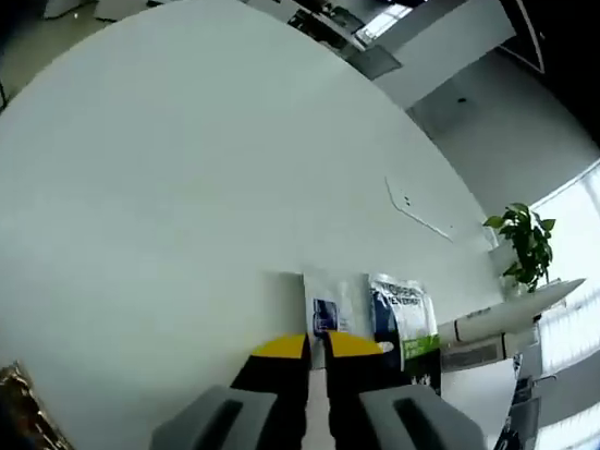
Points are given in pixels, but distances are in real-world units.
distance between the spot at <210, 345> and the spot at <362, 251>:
143 mm
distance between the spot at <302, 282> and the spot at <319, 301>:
16 mm
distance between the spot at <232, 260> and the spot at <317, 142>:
162 mm
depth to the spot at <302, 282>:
144 mm
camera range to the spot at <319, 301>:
137 mm
